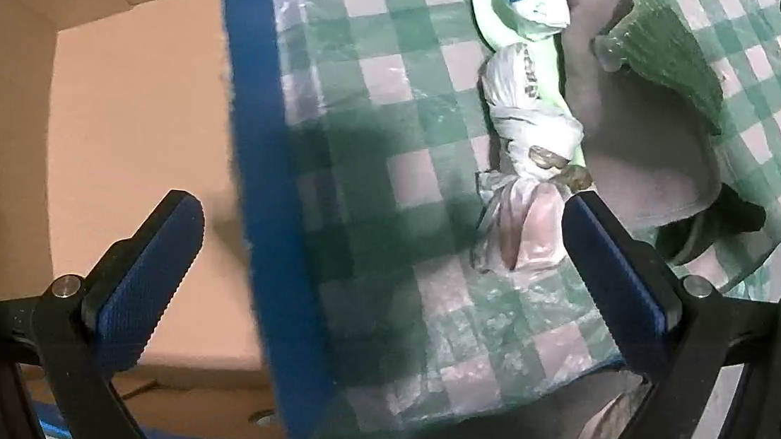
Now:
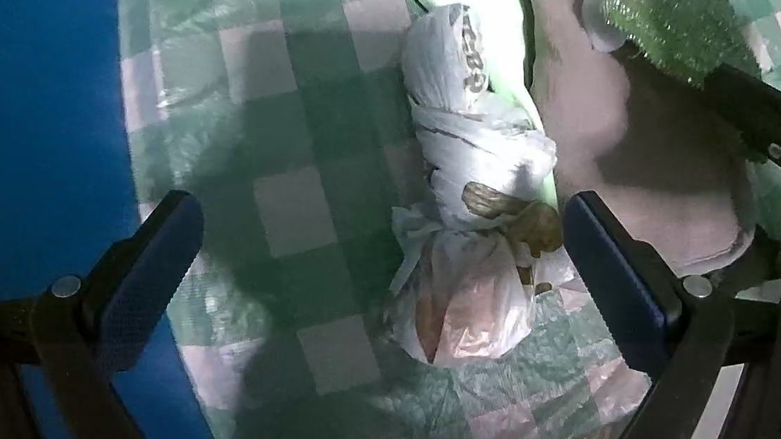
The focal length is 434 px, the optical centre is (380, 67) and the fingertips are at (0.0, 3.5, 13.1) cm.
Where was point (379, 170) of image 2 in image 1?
[467, 153]
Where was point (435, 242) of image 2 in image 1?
[512, 187]
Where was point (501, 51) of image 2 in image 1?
[544, 76]
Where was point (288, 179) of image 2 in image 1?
[409, 157]
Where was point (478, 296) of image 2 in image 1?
[541, 219]
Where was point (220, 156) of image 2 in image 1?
[363, 141]
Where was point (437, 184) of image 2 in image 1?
[512, 149]
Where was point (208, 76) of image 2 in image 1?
[353, 88]
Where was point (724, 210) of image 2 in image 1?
[696, 175]
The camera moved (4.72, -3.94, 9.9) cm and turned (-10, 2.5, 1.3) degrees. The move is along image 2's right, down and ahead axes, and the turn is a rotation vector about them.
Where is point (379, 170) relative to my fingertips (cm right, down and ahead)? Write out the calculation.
Match in image 1: (467, 153)
Lens distortion: small
Without the rotation = (467, 153) rotated by (10, -2.5, -1.3) degrees = (447, 74)
Parallax in y = 74 - 170 = -96 px
Pixels from centre = 74 - 67 = 7 px
Depth = (focal length * move down - pixels from centre * move ahead) / parallax = (434 * (-3.94) - 7 * 9.9) / (-96) = (-1709.96 - 69.3) / (-96) = -1779.26 / (-96) = 18.5 cm
Right of the camera = (x - centre x) * depth / focal length = (379 - 380) * 18.5 / 434 = 0.0 cm
Down from the camera = (y - centre y) * depth / focal length = (170 - 67) * 18.5 / 434 = 4.4 cm
From the fingertips = (right, down, depth) - fingertips = (0.0, 4.4, 18.5) - (0.0, 3.5, 13.1) = (0.0, 0.9, 5.4) cm
Between the fingers? no
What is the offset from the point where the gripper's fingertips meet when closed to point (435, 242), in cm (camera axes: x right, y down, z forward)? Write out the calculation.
Match in image 1: (512, 187)
Lens distortion: small
Without the rotation = (512, 187) rotated by (10, -2.5, -1.3) degrees = (490, 105)
Parallax in y = 105 - 242 = -137 px
Pixels from centre = 105 - 67 = 38 px
Depth = (focal length * move down - pixels from centre * move ahead) / parallax = (434 * (-3.94) - 38 * 9.9) / (-137) = (-1709.96 - 376.2) / (-137) = -2086.16 / (-137) = 15.2 cm
Right of the camera ≈ 2.1 cm
Down from the camera ≈ 6.6 cm
From the fingertips = (right, down, depth) - fingertips = (2.1, 6.6, 15.2) - (0.0, 3.5, 13.1) = (2.1, 3.1, 2.1) cm
Between the fingers? no
